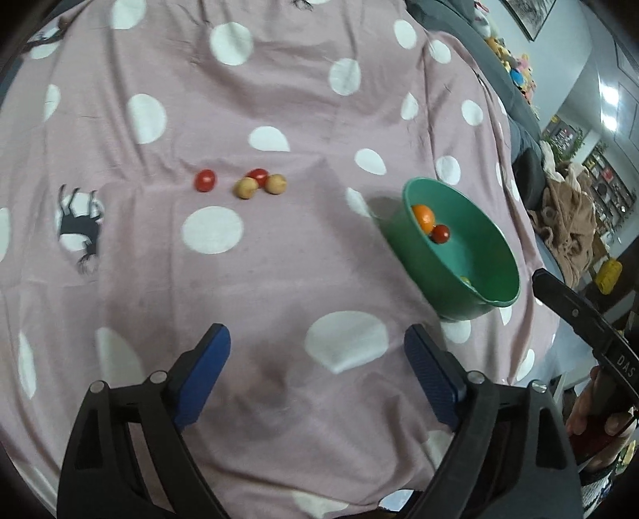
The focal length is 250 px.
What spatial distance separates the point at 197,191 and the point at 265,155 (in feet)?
0.34

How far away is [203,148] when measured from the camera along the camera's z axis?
27.1 cm

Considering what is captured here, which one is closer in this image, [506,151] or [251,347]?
[251,347]

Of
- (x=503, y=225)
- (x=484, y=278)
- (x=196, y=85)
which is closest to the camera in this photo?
(x=196, y=85)

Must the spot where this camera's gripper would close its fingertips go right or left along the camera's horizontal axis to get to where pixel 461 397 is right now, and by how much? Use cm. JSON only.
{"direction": "right", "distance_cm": 4.7}

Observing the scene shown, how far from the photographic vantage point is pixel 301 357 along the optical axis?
0.560 feet

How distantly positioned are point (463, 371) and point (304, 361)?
0.387 feet

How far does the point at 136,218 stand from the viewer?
217mm

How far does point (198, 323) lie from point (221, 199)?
162 mm

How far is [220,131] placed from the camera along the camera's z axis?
29.2cm

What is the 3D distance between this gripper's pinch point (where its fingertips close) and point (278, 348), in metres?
0.07

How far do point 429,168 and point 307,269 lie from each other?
401mm

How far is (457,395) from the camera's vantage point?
0.06 metres

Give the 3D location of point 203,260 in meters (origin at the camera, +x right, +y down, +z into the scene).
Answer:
(-0.115, -0.001, 0.224)

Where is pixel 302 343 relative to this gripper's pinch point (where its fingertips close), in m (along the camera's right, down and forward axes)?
(-0.013, 0.031, 0.058)

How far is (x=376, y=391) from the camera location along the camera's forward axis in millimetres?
189

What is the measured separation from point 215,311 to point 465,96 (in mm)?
676

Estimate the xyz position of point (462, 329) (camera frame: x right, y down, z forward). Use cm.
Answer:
(18.2, 8.8, 26.6)

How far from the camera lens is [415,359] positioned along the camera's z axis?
3.94 inches

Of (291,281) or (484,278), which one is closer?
(291,281)

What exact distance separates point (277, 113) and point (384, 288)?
30.8cm

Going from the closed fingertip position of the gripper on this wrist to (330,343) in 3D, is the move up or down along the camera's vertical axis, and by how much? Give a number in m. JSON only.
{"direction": "down", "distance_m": 0.031}

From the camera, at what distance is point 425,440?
6.59 inches

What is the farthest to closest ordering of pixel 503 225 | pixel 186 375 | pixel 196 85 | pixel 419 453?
pixel 503 225
pixel 196 85
pixel 419 453
pixel 186 375

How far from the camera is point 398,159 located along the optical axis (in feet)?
1.54

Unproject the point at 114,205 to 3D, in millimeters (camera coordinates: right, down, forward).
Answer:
(-212, -58, 182)
